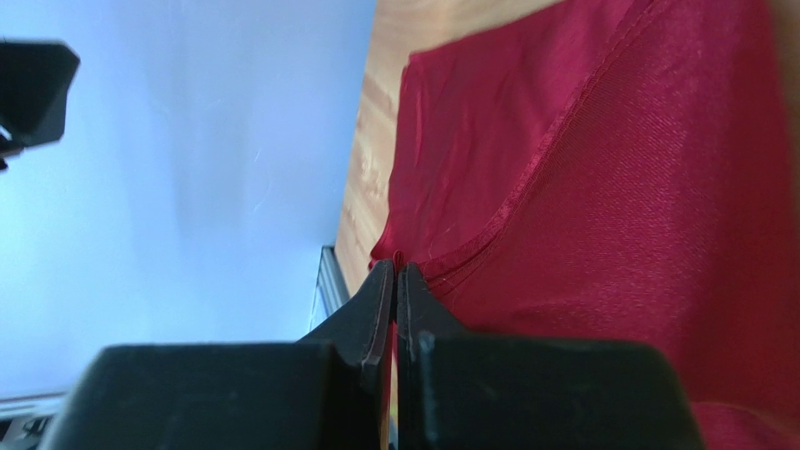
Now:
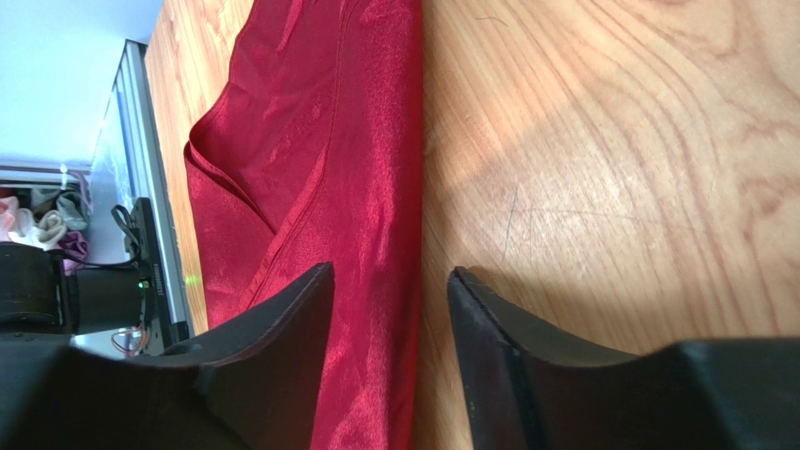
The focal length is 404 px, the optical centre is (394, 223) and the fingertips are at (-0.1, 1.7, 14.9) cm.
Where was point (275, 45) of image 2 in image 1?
[412, 166]
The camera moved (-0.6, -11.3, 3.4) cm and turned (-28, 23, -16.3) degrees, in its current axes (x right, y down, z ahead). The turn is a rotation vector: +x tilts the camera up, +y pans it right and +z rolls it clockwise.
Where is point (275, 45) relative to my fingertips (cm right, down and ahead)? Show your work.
In image 1: (412, 166)
Lens distortion: small
With the camera's turn undone = (412, 166) rotated by (28, -23, 16.3) degrees = (282, -100)
Disparity in y = -100 - 45 = -145 px
Pixels from centre = -100 - 223 = -323 px
Depth = (focal length × move down - pixels from centre × move ahead) / disparity = (404 × (-11.3) - (-323) × 3.4) / (-145) = (-4565.2 - (-1098.2)) / (-145) = -3467 / (-145) = 23.9 cm
Right of the camera = (x - centre x) × depth / focal length = (275 - 394) × 23.9 / 404 = -7.0 cm
Down from the camera = (y - centre y) × depth / focal length = (45 - 223) × 23.9 / 404 = -10.5 cm
From the fingertips = (right, down, depth) - fingertips = (-7.0, -10.5, 23.9) - (-0.1, 1.7, 14.9) = (-6.9, -12.2, 9.0) cm
If I closed now, would that point be between the fingertips? no
